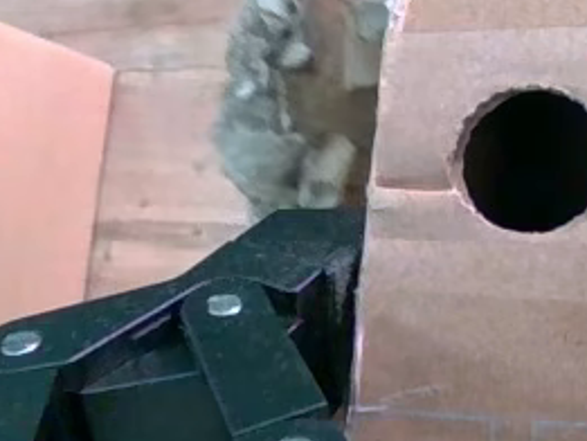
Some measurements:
> What's the camera depth reading for the box near column 567, row 41?
0.123 m
> please estimate depth for the point at column 545, row 66
0.124 m
> At what distance from the camera does the point at column 84, row 383 appear?
0.117 m
> How far off is the point at column 405, row 428 from whoever took this picture?
0.129 m
> From where this photo was taken, how far away is the point at column 16, row 430?
0.107 m
> Figure out whether the point at column 423, row 219 or the point at column 311, row 176 is nearer the camera.
The point at column 423, row 219
